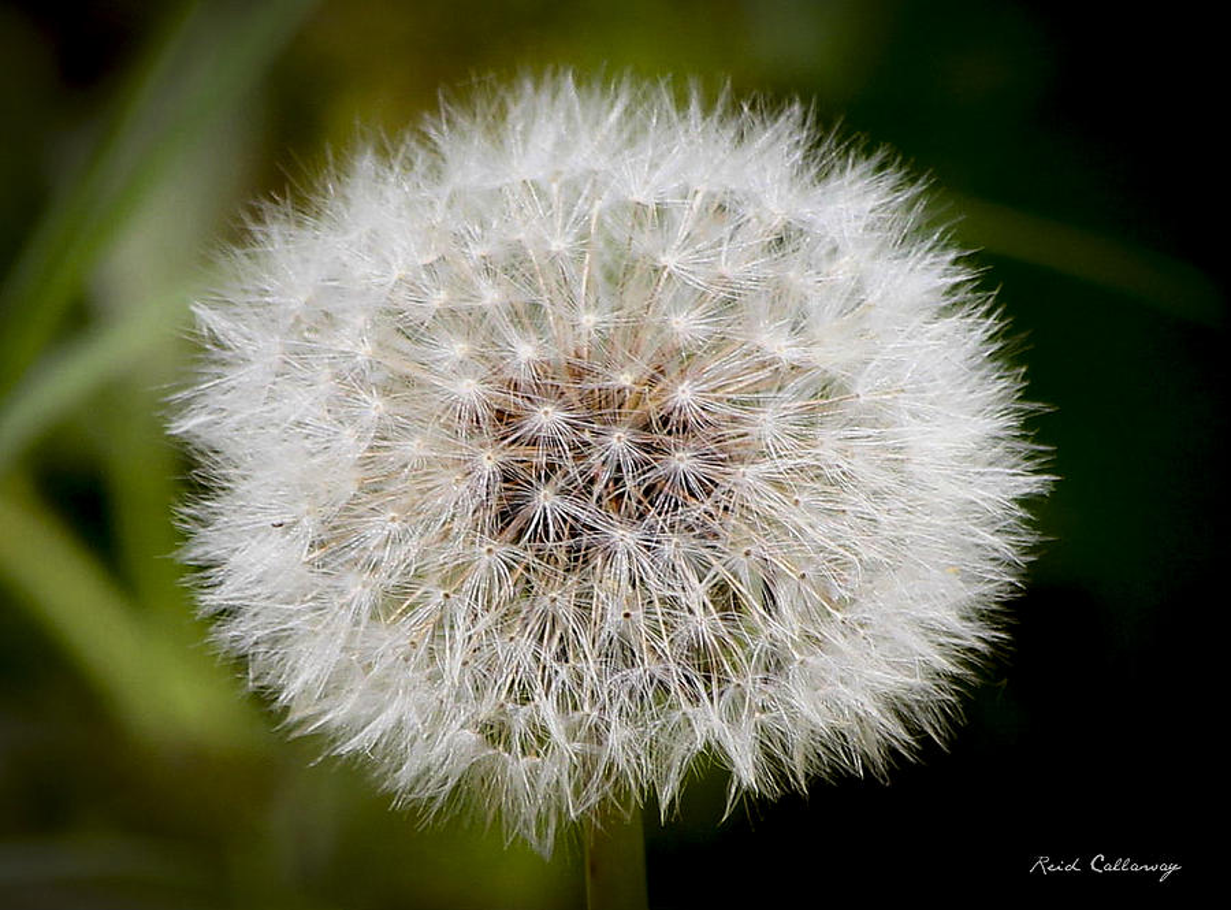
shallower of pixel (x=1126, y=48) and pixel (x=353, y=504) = pixel (x=353, y=504)
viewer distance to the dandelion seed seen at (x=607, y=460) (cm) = 9
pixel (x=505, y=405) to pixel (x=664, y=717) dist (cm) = 2
